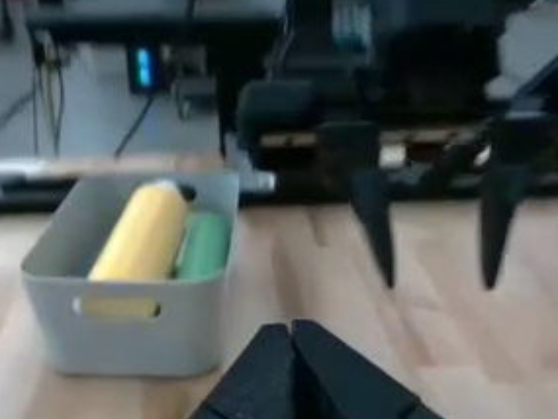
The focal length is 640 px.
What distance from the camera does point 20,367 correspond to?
17.22 inches

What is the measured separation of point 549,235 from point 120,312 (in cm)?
43.5

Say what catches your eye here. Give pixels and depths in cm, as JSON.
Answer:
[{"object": "yellow bottle", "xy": [139, 232], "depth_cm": 45.6}, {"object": "green bottle", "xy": [202, 241], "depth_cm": 50.3}]

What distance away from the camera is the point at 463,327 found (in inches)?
19.36

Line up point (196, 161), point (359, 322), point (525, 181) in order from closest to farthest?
1. point (525, 181)
2. point (359, 322)
3. point (196, 161)

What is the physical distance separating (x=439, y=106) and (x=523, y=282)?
0.298 m

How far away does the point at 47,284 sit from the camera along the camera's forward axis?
394mm

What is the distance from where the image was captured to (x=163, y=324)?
0.403 meters

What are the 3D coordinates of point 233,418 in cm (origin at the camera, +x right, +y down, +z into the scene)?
(-0.5, 2.3, 6.9)

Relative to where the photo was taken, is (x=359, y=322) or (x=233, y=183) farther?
(x=233, y=183)

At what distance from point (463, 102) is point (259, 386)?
0.260 metres

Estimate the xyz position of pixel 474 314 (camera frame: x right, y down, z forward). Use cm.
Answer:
(15.3, 8.3, 50.9)

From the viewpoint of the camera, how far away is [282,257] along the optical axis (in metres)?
0.592

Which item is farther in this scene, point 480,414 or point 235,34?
point 235,34

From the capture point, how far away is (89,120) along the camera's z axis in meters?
3.693

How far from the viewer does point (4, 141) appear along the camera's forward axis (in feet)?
12.078

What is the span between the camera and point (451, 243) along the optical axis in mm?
621

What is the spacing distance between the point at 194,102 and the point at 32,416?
12.482 ft
